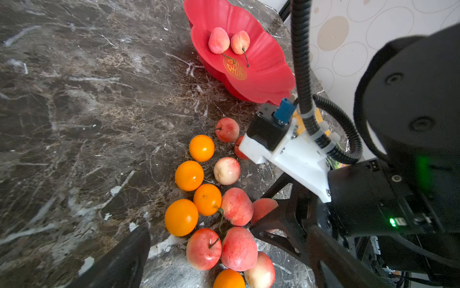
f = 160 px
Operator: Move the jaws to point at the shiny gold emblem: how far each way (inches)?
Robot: right by 0.8 in, then up by 2.5 in
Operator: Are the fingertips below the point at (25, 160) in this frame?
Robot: yes
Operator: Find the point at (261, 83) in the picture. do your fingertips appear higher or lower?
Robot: lower
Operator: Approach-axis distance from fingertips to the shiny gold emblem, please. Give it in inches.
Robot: 12.4 in
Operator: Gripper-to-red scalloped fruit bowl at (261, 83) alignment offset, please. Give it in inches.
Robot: right by 3.0 in, then up by 1.4 in
